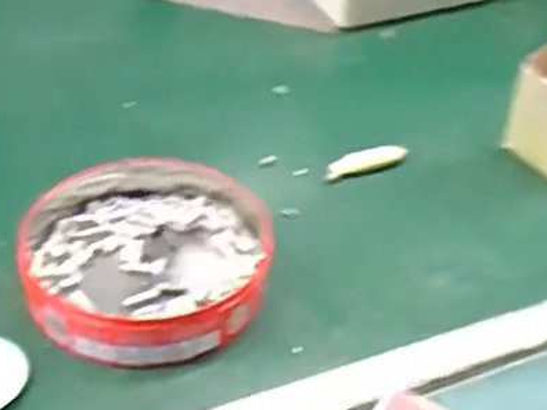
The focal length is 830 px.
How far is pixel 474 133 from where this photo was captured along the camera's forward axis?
1130mm

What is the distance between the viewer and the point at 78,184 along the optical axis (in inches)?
37.68

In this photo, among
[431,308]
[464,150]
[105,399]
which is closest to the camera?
[105,399]

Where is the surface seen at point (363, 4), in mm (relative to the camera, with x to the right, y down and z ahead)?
(134, -297, 1229)

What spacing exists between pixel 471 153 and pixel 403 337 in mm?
352

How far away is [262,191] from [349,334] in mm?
237

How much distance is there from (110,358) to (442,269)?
14.33 inches

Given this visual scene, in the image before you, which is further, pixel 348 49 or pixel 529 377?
pixel 348 49

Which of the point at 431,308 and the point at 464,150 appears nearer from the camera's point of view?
the point at 431,308

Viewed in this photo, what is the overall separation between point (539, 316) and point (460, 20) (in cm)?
52.5

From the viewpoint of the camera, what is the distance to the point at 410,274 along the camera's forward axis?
89.7 centimetres

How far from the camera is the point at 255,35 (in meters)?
1.287

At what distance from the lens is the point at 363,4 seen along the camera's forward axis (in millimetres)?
1229

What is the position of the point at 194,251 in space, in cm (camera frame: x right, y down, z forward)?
(-8.6, 5.1, 91.0)

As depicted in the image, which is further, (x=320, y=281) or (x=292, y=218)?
(x=292, y=218)

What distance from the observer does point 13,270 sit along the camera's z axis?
2.820 ft

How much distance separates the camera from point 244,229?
3.016 ft

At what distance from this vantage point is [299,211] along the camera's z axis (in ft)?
3.236

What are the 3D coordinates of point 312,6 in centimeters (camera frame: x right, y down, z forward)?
(6.4, -32.6, 136.1)

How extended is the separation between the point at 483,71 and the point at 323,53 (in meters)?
0.240

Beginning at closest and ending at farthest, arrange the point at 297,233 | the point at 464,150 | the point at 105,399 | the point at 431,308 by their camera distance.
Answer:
the point at 105,399
the point at 431,308
the point at 297,233
the point at 464,150

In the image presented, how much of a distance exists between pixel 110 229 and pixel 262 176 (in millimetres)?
204

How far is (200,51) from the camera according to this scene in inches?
50.20
